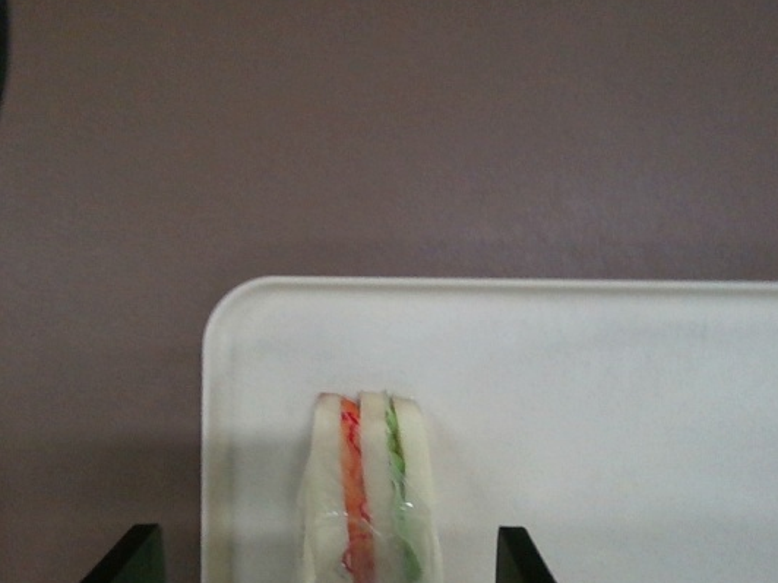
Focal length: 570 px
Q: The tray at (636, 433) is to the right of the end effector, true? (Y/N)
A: Y
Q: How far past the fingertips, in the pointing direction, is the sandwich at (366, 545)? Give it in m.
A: 0.054
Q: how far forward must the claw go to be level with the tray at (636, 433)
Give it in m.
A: 0.098
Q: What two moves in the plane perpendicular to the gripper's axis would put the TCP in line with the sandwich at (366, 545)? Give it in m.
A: 0.008 right and 0.032 down
